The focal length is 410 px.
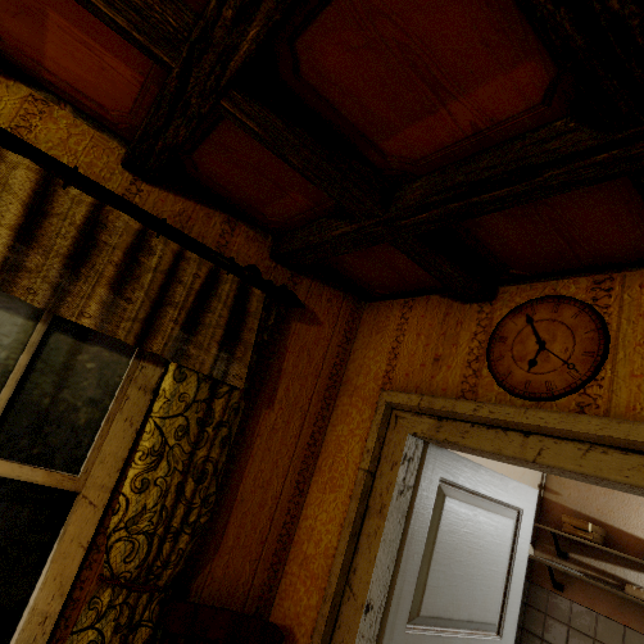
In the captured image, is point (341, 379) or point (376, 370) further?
point (341, 379)

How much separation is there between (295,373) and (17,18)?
6.28 ft

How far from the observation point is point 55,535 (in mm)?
1657

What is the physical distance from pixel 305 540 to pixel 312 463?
398 millimetres

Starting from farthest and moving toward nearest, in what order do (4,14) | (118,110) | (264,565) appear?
(264,565) → (118,110) → (4,14)

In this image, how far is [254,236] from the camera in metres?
2.24

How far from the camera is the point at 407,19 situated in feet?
3.31

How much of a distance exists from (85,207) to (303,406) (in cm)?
150

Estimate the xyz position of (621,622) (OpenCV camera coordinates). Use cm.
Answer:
(221, 223, 323)

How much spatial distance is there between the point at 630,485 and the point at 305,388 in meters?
1.49

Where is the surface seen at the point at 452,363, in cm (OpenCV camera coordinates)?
(62, 20, 202)

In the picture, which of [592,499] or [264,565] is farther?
[592,499]

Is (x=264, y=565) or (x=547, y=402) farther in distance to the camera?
(x=264, y=565)

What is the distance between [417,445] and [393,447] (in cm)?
12

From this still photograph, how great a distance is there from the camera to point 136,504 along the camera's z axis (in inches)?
65.1

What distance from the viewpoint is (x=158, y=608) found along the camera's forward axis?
67.5 inches

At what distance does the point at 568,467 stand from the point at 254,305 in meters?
1.40

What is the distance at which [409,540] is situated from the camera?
195cm

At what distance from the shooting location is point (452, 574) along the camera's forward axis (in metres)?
2.12

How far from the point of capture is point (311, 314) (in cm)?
245

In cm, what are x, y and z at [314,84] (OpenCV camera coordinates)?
(-3, -73, 126)

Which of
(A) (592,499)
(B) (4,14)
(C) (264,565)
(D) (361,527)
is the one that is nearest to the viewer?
(B) (4,14)

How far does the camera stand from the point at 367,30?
1058 millimetres
